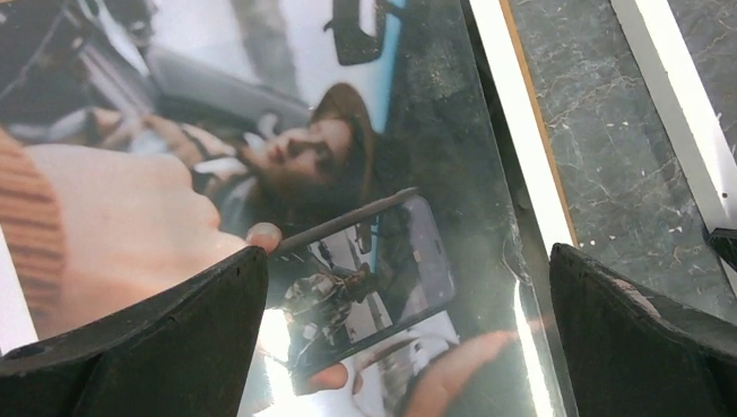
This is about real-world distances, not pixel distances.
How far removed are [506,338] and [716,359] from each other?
0.718 ft

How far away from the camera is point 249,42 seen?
265 mm

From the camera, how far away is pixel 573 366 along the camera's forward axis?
0.402 feet

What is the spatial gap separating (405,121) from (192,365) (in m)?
0.196

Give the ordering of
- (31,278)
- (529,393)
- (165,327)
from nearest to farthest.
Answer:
1. (165,327)
2. (31,278)
3. (529,393)

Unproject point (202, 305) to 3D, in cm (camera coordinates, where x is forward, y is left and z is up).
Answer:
(10.5, 3.4, -2.0)

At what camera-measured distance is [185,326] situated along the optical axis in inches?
3.88

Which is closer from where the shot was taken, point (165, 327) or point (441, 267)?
point (165, 327)

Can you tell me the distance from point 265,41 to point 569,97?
179 mm

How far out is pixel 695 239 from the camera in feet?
0.952

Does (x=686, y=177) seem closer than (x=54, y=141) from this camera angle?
No

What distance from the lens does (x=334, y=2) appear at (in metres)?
0.269

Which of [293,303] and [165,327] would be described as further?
[293,303]

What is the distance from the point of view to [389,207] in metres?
0.270

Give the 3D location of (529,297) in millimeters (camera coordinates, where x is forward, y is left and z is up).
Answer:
(276, -93, -51)

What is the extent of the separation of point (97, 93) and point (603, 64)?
0.285 metres

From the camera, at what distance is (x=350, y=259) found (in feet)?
0.879

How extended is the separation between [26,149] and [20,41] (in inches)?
2.15

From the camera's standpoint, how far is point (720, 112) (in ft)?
0.963

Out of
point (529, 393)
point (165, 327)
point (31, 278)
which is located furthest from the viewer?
point (529, 393)

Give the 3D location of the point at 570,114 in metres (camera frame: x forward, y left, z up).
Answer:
(0.285, -0.122, 0.057)

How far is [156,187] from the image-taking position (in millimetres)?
260

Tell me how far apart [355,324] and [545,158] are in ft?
0.472
